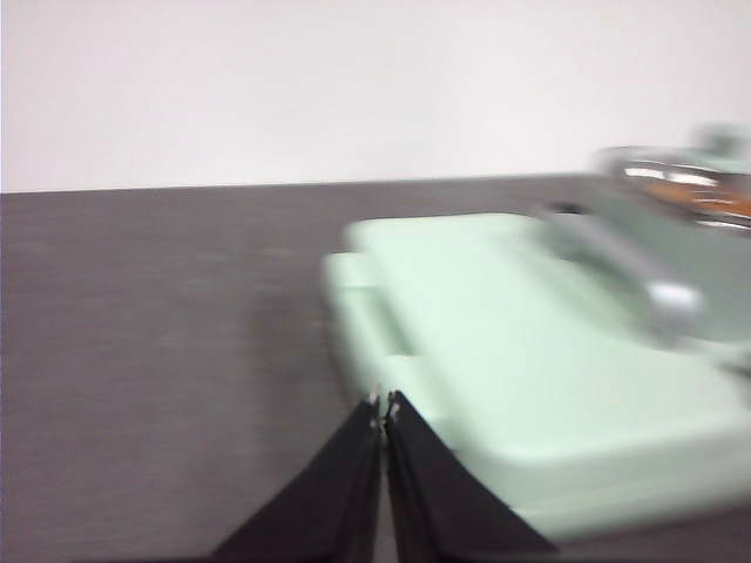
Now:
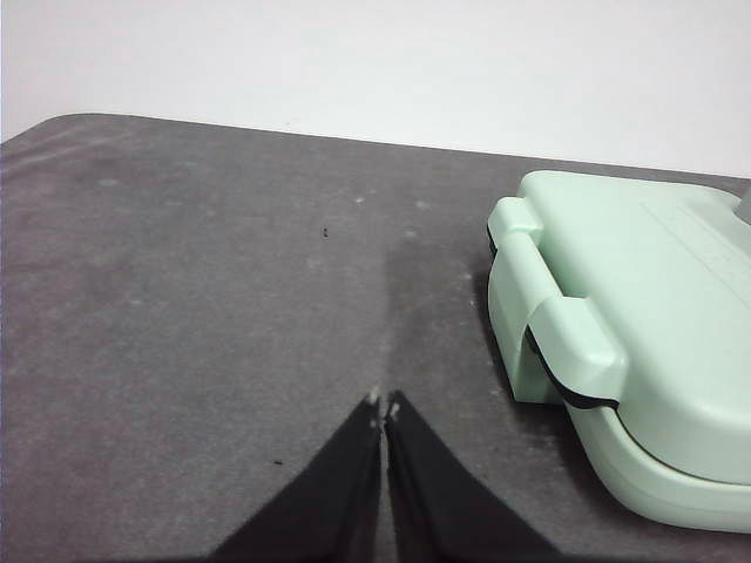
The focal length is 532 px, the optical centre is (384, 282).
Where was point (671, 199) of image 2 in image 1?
[480, 234]
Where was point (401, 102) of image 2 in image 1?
[243, 146]
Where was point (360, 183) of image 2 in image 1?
[212, 238]
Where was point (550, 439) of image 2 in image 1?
hidden
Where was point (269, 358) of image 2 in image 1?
[128, 456]
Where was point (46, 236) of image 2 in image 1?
out of view
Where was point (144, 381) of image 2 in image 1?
[0, 511]
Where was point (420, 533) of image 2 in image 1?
on the gripper
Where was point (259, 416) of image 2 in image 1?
[124, 523]
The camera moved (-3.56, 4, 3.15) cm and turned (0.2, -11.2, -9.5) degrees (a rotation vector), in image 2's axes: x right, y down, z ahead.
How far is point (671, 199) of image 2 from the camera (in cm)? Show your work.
In image 1: (480, 234)
Lens distortion: small
Without the rotation = (480, 234) rotated by (-0.2, 11.2, 9.5) degrees = (599, 260)
Shift in x = 599 - 671 = -72 px
Pixels from centre = 599 - 384 = 215 px
Depth = (focal length * move right - pixels from centre * move ahead) / shift = (532 * (-3.56) - 215 * 3.15) / (-72) = (-1893.92 - 677.25) / (-72) = -2571.17 / (-72) = 35.7 cm
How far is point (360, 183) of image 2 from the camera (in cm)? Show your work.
In image 1: (212, 238)
Lens distortion: small
Without the rotation = (212, 238) rotated by (-0.2, 11.2, 9.5) degrees = (330, 223)
Shift in y = 223 - 183 = 40 px
Pixels from centre = 223 - 282 = -59 px
Depth = (focal length * move down - pixels from centre * move ahead) / shift = (532 * 4 - (-59) * 3.15) / 40 = (2128 - (-185.85)) / 40 = 2313.85 / 40 = 57.8 cm
